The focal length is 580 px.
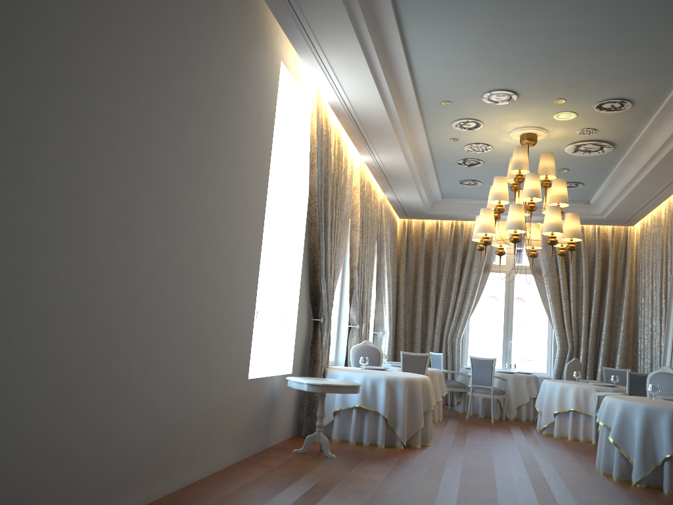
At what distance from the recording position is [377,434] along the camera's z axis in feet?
22.9

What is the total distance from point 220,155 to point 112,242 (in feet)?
5.23

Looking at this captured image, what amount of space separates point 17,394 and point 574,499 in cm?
459

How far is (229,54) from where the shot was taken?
491cm

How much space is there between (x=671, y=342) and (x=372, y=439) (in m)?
5.07

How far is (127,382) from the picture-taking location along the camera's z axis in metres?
3.71

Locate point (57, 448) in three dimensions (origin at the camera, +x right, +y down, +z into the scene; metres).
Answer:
(-1.49, 1.05, 3.12)

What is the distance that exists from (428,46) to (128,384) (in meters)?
4.46

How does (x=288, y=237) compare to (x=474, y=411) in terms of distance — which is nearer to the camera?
(x=288, y=237)

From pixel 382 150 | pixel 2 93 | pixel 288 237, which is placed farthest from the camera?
pixel 382 150

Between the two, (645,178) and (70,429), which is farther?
(645,178)

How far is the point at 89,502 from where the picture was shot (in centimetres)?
340

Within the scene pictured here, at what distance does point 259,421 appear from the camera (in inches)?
236

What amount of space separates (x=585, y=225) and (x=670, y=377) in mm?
5693

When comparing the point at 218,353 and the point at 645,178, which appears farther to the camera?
the point at 645,178

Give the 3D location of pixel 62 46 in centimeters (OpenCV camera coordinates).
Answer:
(-142, -106, 301)

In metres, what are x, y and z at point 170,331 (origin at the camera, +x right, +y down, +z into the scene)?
(-1.19, 0.57, 4.19)

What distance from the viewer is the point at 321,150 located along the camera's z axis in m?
7.27

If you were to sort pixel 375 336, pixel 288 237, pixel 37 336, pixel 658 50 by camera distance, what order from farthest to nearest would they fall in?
pixel 375 336 → pixel 288 237 → pixel 658 50 → pixel 37 336

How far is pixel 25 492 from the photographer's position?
115 inches

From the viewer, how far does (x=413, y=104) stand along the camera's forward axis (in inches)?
295

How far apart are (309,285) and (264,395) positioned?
5.90ft

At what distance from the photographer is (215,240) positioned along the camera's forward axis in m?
4.82
